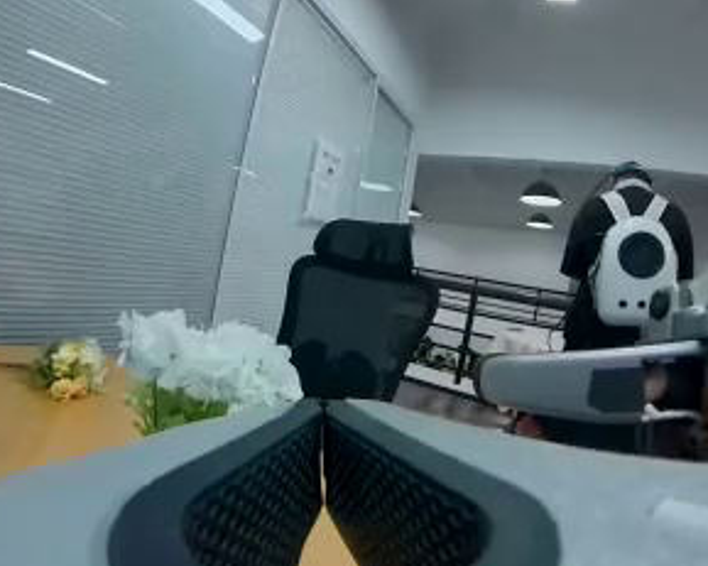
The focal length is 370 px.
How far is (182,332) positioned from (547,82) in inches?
143.90

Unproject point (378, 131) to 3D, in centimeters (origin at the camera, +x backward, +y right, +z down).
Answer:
(-260.6, 19.6, -113.2)

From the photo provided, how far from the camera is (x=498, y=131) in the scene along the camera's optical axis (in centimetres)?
303.1

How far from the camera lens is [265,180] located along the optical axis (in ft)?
5.353

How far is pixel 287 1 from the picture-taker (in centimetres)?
144.3

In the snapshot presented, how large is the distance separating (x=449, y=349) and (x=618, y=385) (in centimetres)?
349.3

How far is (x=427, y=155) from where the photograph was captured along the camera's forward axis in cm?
329.6

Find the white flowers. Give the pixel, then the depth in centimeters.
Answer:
(207, 368), 25.4 centimeters

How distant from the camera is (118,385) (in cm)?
73.5

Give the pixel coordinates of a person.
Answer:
(584, 251)

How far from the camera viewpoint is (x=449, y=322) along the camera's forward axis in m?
3.657

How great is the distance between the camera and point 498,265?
4.229 meters

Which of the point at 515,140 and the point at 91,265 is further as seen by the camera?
the point at 515,140

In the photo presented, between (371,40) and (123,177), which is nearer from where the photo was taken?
(123,177)

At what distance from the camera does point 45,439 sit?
47.4 cm

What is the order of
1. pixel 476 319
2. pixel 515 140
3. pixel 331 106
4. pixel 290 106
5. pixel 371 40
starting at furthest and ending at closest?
1. pixel 476 319
2. pixel 515 140
3. pixel 371 40
4. pixel 331 106
5. pixel 290 106

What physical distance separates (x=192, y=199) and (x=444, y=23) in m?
3.108

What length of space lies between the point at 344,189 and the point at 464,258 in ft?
8.181

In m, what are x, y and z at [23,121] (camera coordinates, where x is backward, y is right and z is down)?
(-0.696, -0.874, -0.399)
